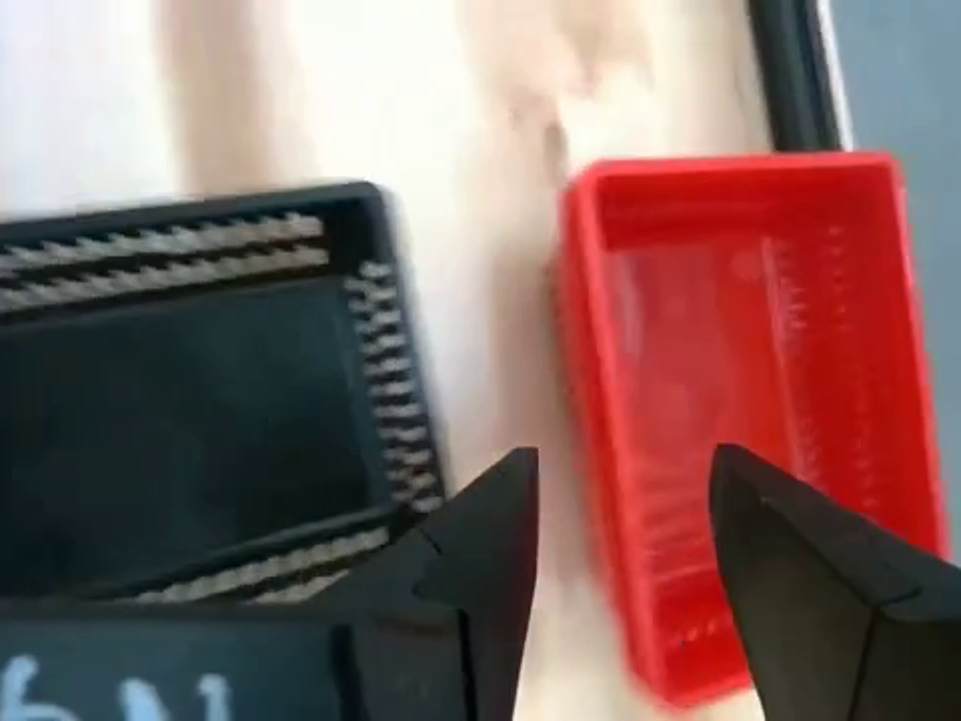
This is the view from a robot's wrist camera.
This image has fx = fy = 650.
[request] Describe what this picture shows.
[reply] A blurry view from above shows dark gripper fingers over a light wood-look surface, with an empty red plastic basket on the right and a dark basket-like container with slotted sides on the left.
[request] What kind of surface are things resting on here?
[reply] They are resting on a light surface that looks like wood grain.
[request] Horizontal alignment with the red basket seen at (x=755, y=403) requires moving which way, left or right?
[reply] Right.
[request] How far is the red basket seen at (x=755, y=403) from me, looking through this camera?
[reply] 271 mm.
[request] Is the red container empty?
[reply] Yes, it looks empty.
